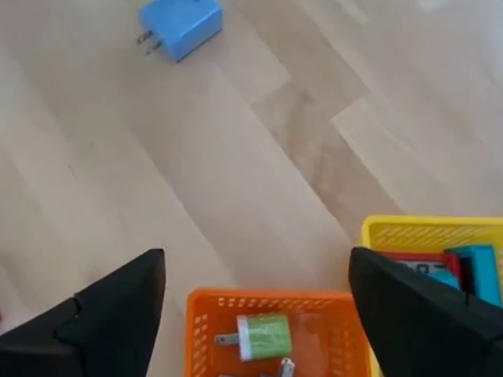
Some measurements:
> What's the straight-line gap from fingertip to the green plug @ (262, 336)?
About 16 centimetres.
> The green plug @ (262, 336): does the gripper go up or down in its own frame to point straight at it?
Down.
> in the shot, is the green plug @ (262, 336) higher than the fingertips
No.
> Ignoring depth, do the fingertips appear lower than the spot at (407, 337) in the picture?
No.
